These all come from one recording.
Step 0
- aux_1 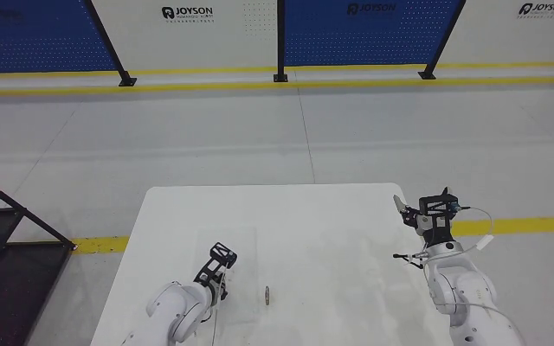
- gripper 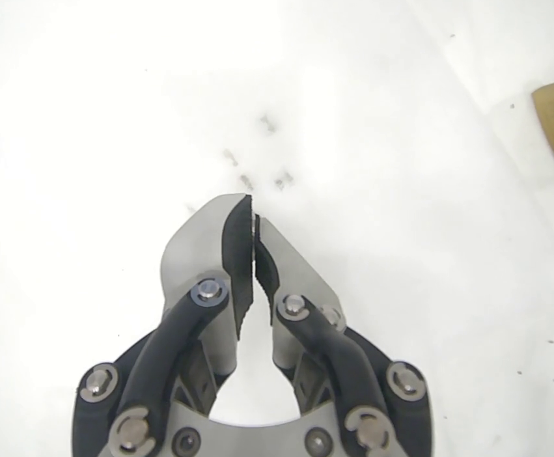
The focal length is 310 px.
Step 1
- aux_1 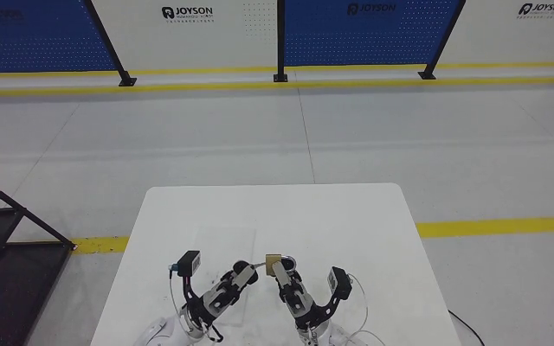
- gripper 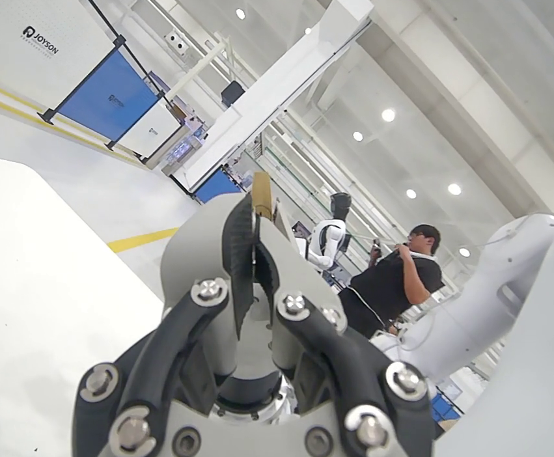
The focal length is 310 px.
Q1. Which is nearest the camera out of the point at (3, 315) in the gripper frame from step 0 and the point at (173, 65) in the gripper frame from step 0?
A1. The nearer one is the point at (173, 65) in the gripper frame from step 0.

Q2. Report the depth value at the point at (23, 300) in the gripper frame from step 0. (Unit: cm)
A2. Looks like 17.6 cm.

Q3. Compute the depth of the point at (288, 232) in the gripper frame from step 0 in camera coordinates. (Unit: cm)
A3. Its depth is about 15.4 cm.

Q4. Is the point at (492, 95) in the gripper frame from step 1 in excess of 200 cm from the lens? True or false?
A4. True

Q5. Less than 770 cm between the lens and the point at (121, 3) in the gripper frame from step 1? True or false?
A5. True

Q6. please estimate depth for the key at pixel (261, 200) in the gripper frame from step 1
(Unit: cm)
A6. It's about 15.4 cm away.

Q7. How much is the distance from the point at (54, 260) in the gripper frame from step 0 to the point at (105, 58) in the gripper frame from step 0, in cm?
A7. About 11.2 cm apart.

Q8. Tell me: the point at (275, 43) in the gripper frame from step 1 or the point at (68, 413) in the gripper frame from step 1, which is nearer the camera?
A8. The nearer one is the point at (68, 413) in the gripper frame from step 1.

